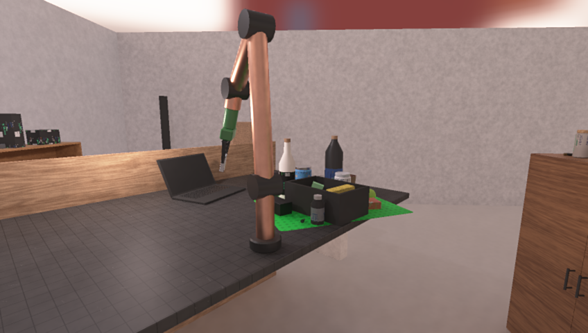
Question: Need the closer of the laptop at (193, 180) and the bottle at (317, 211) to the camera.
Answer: The bottle.

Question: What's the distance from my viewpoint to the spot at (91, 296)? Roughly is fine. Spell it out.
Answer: Sixty-four centimetres.

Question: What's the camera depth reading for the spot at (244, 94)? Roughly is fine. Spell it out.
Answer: One hundred two centimetres.

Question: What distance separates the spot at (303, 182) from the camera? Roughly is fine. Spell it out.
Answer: One hundred thirty-two centimetres.

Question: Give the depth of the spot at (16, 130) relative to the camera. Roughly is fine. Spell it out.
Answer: One hundred thirty-one centimetres.

